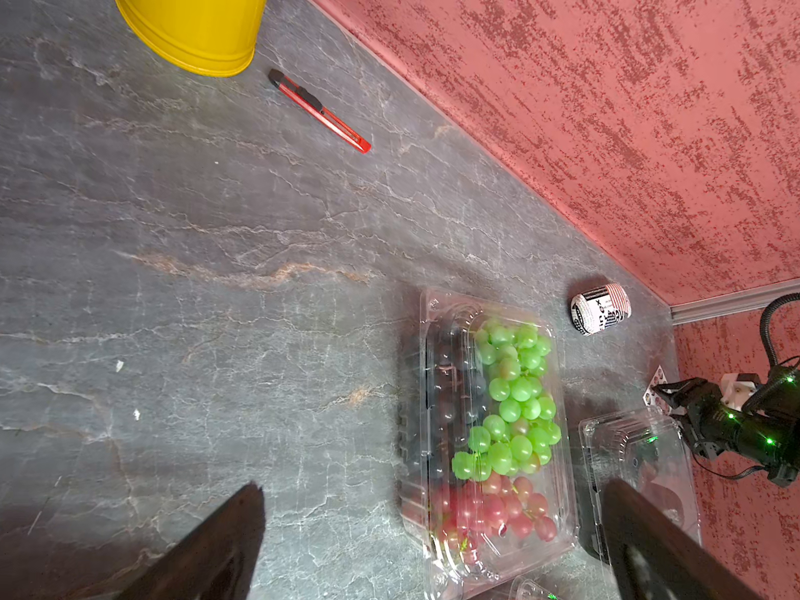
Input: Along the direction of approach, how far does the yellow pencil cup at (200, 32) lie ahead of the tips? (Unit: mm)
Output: 238 millimeters.
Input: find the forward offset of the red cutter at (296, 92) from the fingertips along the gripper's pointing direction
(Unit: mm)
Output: 301 millimeters.
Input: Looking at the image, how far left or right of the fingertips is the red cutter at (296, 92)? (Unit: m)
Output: Left 0.126 meters.
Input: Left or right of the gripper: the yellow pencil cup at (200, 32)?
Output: Left.
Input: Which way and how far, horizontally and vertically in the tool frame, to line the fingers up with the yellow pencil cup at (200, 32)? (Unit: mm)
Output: Left 166 millimeters / up 139 millimeters.
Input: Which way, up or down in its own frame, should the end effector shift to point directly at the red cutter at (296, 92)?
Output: Up.
